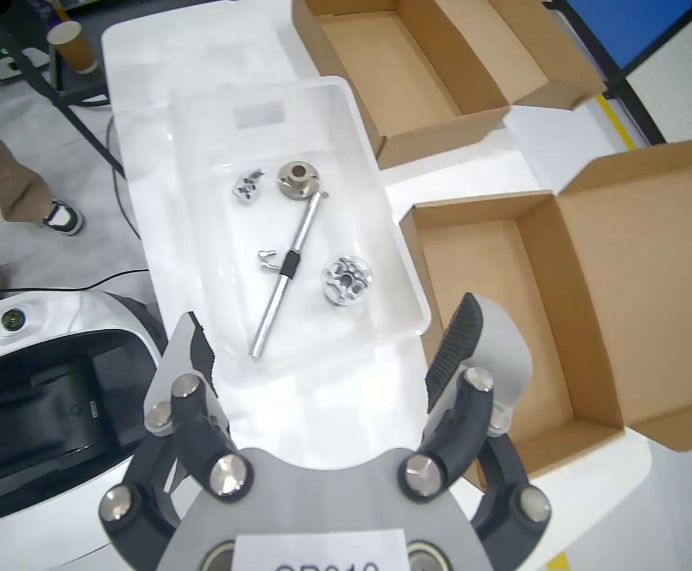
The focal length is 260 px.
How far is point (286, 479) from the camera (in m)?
0.056
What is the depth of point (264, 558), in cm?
4.4
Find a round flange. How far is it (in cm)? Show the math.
Position in the image: (299, 179)
Opposite edges: (277, 180), (319, 180)
Size in the image = 319 - 277 = 42 px
Actual size ~ 5.5 cm
Distance from the camera = focal length * actual size / size in the image = 260 * 5.5 / 42 = 34.0 cm
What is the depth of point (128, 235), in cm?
85.5
